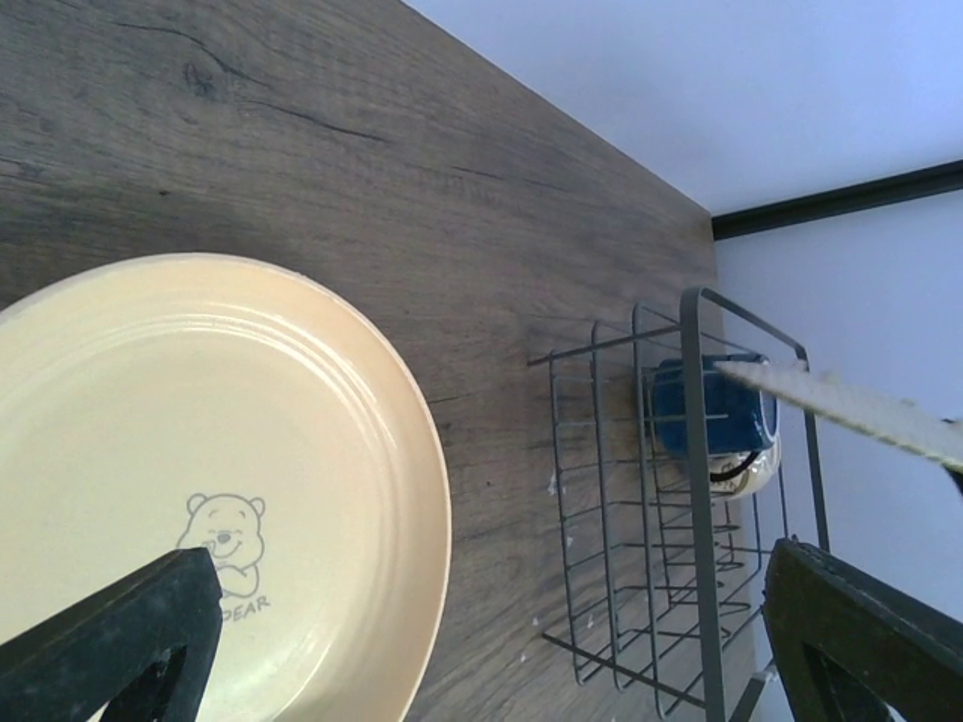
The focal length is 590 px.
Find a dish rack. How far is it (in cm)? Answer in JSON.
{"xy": [664, 557], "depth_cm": 54.3}
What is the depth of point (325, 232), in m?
0.264
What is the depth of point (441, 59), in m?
0.348
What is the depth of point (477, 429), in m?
0.341
